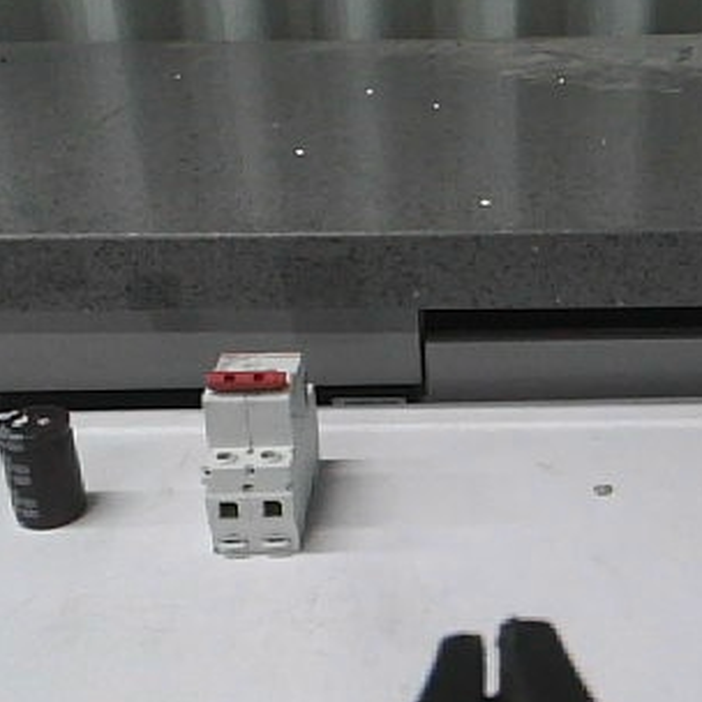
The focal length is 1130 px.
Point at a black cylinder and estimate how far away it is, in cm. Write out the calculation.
Position in the image: (35, 437)
Edges: (28, 407), (53, 527)
Span in the image = sqrt((53 - 28)^2 + (527 - 407)^2) = 123 px
Real span ≈ 5.2 cm
Distance = focal length * real span / span in the image = 1130 * 5.2 / 123 = 47.8 cm
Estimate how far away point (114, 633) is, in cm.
42.6
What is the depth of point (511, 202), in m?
0.579
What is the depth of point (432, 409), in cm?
58.4
